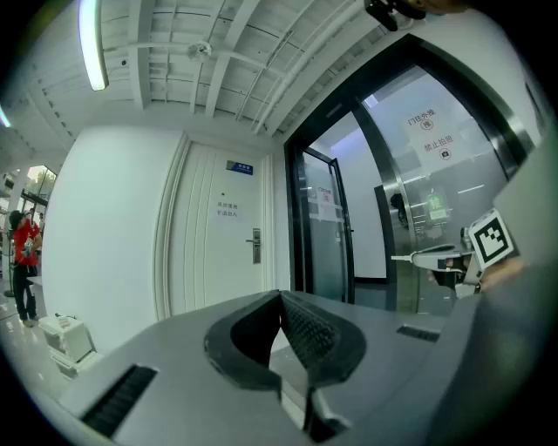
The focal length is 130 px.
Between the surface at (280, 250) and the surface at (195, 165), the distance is 123 cm.
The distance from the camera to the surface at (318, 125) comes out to 143 cm.
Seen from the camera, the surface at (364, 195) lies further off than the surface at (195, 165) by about 242 cm.
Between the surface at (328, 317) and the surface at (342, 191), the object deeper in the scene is the surface at (342, 191).
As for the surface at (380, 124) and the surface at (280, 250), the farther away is the surface at (280, 250).
